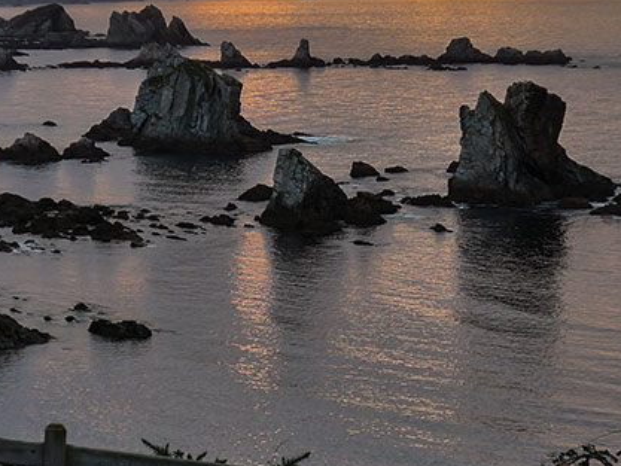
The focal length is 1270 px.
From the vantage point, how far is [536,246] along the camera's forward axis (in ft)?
196

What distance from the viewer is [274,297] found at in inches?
1897

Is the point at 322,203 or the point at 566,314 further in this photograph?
the point at 322,203

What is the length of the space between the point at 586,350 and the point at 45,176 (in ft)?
149

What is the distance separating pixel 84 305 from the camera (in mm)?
43775

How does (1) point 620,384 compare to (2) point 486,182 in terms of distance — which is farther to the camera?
(2) point 486,182

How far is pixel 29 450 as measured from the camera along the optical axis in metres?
8.79

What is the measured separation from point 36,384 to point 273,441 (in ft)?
24.5

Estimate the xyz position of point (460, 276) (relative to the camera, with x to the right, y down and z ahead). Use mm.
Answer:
(6286, 1814, 52960)

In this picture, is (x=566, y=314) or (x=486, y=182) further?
(x=486, y=182)

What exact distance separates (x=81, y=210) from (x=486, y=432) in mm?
33627

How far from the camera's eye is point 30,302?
1745 inches

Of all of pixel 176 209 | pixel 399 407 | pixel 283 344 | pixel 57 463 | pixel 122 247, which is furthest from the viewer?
pixel 176 209

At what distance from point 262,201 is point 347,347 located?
28.8m

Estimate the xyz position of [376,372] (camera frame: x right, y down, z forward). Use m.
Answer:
(2.00, 4.27, 38.51)

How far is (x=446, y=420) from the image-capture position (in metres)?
33.7

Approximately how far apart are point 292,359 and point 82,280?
12.2 metres

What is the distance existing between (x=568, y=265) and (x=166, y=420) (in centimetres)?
2758

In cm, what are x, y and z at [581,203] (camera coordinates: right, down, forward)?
(1510, -165, 7072)

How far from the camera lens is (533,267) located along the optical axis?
55.1 meters

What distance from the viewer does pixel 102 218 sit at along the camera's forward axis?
201 feet

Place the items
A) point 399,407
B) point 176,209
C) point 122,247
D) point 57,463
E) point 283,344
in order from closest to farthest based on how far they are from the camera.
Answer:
point 57,463
point 399,407
point 283,344
point 122,247
point 176,209

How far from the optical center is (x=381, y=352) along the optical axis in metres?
41.2
